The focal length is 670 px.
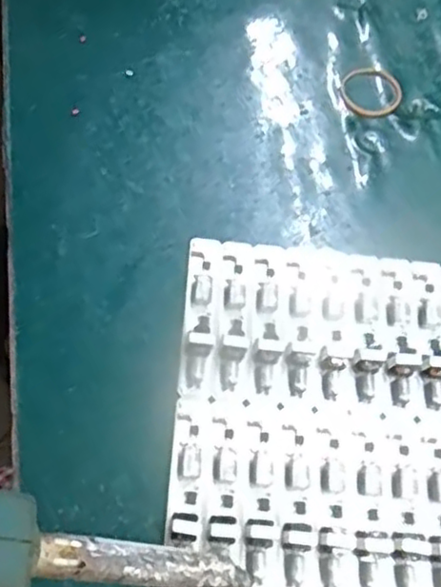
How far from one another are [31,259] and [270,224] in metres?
0.114

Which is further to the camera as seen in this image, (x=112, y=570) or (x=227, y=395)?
(x=227, y=395)

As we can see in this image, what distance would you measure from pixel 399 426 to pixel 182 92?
0.193 metres

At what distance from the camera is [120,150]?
1.081 feet

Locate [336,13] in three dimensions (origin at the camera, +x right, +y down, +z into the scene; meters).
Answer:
(0.064, -0.155, 0.372)

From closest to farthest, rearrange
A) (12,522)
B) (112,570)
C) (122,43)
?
(12,522) → (112,570) → (122,43)

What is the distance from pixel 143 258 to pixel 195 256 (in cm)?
2.4

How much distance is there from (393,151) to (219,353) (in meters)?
0.143

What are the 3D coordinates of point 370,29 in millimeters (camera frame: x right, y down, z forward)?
(82, -146, 372)

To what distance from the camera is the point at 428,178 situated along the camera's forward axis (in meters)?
0.343

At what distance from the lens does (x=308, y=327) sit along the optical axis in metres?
0.306

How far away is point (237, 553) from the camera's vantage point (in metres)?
0.271

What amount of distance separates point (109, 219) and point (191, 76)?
93 mm

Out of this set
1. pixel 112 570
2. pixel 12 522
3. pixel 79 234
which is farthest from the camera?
pixel 79 234

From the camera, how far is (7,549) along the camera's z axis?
177 millimetres

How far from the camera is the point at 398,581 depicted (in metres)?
0.275

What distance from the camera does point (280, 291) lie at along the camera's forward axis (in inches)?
12.26

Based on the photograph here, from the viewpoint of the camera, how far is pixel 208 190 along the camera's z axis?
12.93 inches

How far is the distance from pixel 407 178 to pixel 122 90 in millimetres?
151

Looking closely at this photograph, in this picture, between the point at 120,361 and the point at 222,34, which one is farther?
the point at 222,34

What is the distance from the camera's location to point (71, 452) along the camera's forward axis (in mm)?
280

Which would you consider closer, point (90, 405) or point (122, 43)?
point (90, 405)

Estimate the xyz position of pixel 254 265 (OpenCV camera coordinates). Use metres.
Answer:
(0.016, -0.013, 0.315)
